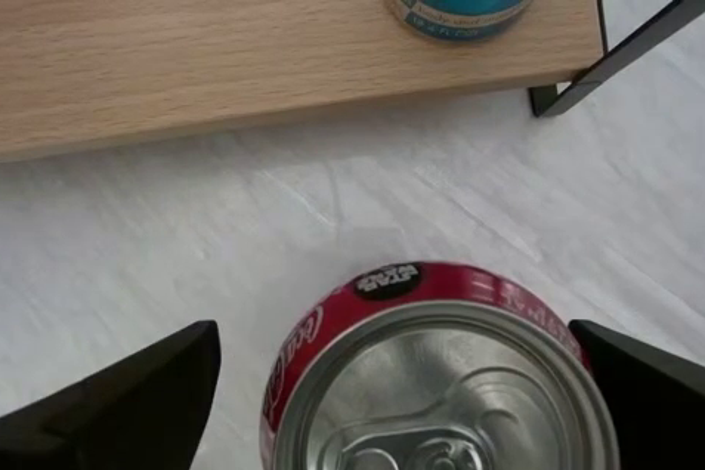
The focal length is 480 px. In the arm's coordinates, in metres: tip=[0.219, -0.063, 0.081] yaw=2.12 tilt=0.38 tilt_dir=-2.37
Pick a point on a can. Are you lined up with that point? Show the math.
Can: at (436, 426)
Where the gripper would land: (397, 347)
Gap right in the image ~ 0.006 m
Gap up in the image ~ -0.009 m
Image right, in the arm's axes = (cos(yaw), sin(yaw)) = (cos(2.12), sin(2.12)) = (-0.522, 0.853)
Image up, in the arm's axes = (-sin(yaw), cos(yaw)) = (-0.853, -0.522)
Move = gap right * image right + gap up * image up = 0.006 * (-0.522, 0.853) + (-0.009) * (-0.853, -0.522) = (0.005, 0.010) m
Target = tip + move = (0.219, -0.063) + (0.005, 0.010) = (0.224, -0.053) m
Distance to move = sqrt(0.005**2 + 0.010**2) = 0.011 m
Lined up (within 0.02 m)? 0.011 < 0.02, so yes
